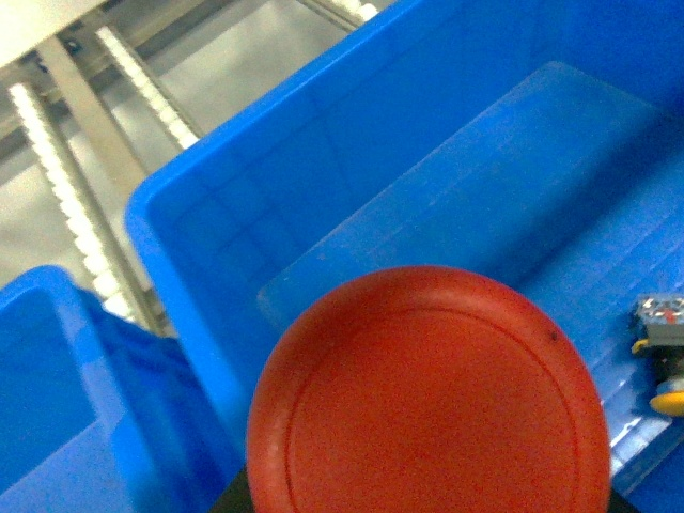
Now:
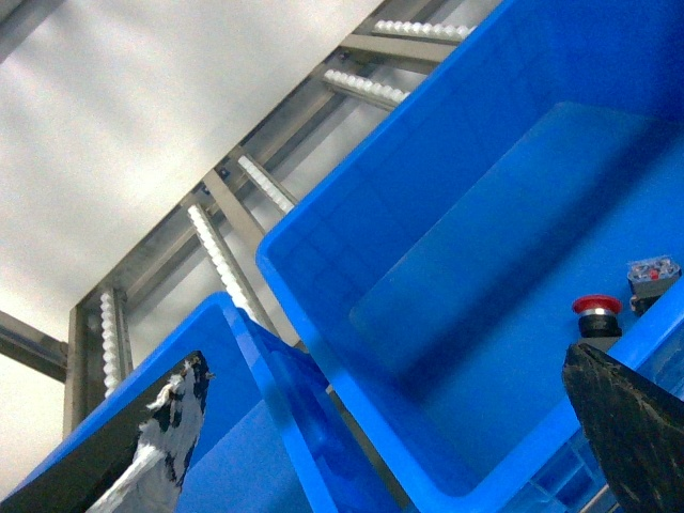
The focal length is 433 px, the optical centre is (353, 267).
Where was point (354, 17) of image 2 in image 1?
out of view
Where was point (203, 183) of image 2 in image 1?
[38, 53]
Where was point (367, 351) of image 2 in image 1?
hidden
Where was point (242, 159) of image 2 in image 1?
[103, 32]
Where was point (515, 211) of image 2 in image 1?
[490, 191]
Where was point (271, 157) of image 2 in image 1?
[149, 39]
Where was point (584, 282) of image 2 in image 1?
[569, 303]
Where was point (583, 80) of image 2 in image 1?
[597, 39]
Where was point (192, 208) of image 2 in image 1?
[18, 88]
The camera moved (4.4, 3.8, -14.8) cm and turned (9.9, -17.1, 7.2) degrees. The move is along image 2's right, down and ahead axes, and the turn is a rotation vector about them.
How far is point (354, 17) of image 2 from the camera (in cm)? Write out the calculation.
Match in image 1: out of view, so can't triangulate
Depth by eye ≈ 99.8 cm
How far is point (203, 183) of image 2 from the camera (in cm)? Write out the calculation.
Match in image 1: (38, 53)
Lens distortion: small
Corrected for the turn = (38, 53) rotated by (-9.9, 17.1, -7.2) degrees = (201, 188)
Parallax in y = 188 − 183 = 5 px, too small to triangulate
Depth by eye ≈ 99.9 cm
